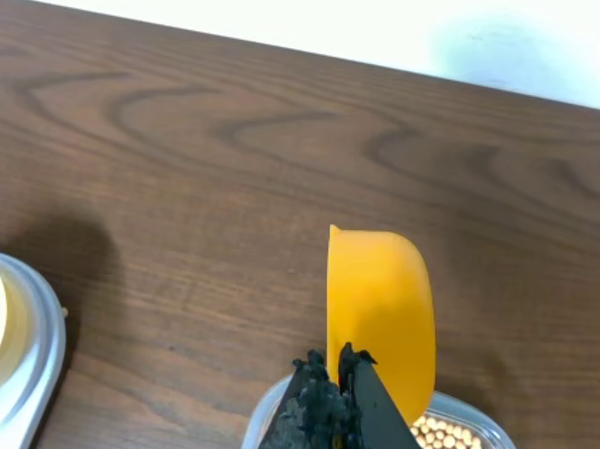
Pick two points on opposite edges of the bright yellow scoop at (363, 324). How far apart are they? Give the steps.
True size ≈ 2.7 cm
Edges: (327, 324), (432, 324)
Size in pixels = 432 - 327 = 105 px
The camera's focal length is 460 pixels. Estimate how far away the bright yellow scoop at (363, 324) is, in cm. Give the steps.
Depth = focal length · true size / size in pixels = 460 · 2.7 / 105 = 11.8 cm
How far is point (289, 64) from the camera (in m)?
0.446
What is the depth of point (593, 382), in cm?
34.7
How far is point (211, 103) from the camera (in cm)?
42.9
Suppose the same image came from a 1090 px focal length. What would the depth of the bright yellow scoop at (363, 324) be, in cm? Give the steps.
Depth = focal length · true size / size in pixels = 1090 · 2.7 / 105 = 28.0 cm
